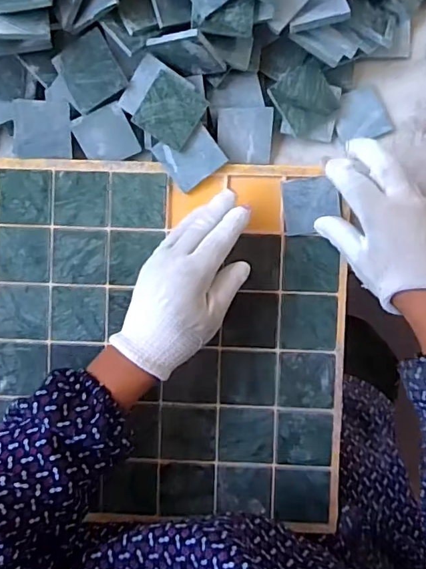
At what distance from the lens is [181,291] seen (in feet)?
1.206

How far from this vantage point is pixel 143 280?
0.398 metres

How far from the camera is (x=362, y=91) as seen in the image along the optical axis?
0.469 m

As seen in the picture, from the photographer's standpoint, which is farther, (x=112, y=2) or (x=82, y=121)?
(x=82, y=121)

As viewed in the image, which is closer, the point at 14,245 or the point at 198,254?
the point at 198,254

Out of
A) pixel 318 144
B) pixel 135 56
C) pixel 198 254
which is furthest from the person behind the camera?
pixel 318 144

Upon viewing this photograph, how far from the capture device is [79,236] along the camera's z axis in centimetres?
45.4

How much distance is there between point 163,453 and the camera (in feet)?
1.460

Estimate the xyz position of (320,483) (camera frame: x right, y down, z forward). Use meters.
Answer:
(0.097, 0.180, 0.445)

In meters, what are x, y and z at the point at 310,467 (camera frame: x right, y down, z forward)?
(0.089, 0.166, 0.446)

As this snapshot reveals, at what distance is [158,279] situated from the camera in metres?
0.377

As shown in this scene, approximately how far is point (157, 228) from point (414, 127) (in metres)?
0.256

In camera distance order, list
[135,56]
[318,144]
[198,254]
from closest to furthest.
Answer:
[198,254] < [135,56] < [318,144]

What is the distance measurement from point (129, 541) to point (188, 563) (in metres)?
0.051

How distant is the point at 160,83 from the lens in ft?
1.362

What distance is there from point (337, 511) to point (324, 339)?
15.8 centimetres

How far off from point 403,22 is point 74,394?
1.443ft

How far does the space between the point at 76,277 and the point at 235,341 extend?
6.27 inches

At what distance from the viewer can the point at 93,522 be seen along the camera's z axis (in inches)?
17.02

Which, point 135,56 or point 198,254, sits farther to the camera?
point 135,56

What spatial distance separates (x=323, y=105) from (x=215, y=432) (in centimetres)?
31.0

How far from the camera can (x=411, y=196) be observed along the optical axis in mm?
369

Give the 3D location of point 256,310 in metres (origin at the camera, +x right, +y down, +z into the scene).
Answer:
(0.040, 0.024, 0.449)
